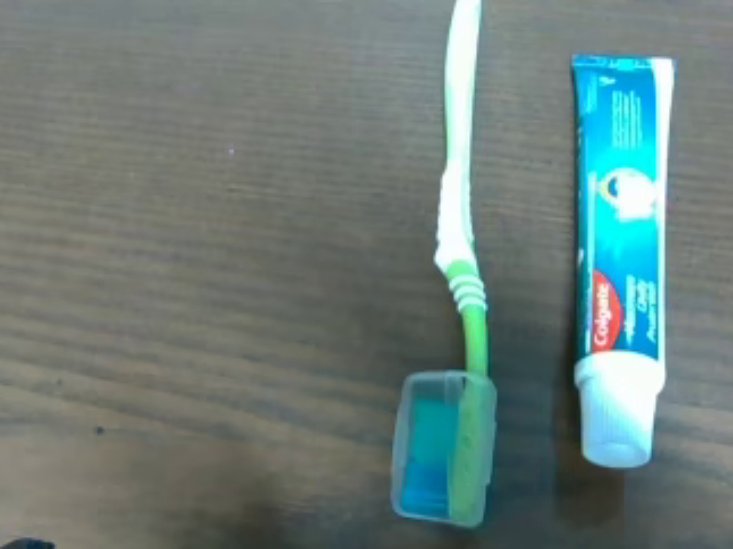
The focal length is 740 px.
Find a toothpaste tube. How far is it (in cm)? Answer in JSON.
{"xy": [622, 85], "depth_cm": 23.3}
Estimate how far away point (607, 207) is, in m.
0.204
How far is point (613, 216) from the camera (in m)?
0.202
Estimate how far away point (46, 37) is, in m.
0.265
